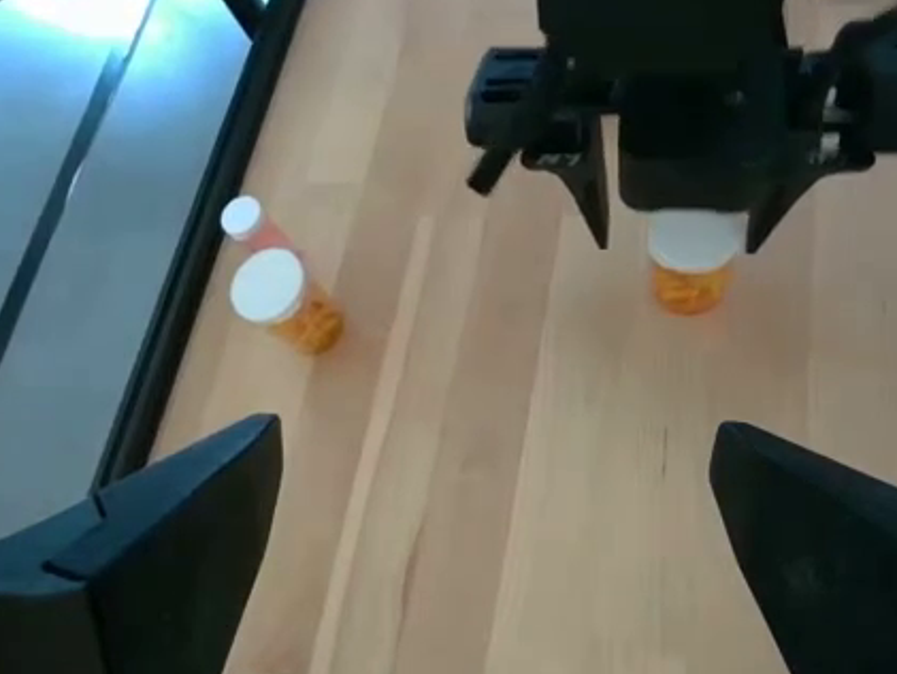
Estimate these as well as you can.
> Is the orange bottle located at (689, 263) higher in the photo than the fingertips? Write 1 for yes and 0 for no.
1
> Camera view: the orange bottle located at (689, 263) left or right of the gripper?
right
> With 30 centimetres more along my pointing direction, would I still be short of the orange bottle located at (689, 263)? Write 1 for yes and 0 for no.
0
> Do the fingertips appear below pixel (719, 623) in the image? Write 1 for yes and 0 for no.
0
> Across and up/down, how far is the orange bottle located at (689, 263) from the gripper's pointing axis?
right 11.0 centimetres and down 2.5 centimetres
